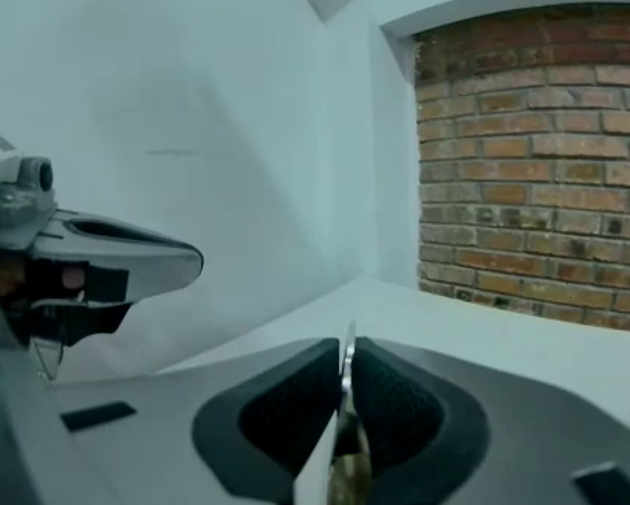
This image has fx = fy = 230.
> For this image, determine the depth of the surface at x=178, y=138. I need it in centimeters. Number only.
34.9
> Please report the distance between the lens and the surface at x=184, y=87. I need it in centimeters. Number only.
33.2
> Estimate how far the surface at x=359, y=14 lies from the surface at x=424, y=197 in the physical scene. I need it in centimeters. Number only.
52.4
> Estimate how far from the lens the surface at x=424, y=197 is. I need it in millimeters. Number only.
608
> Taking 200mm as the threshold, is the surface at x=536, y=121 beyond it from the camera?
Yes
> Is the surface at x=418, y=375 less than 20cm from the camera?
Yes
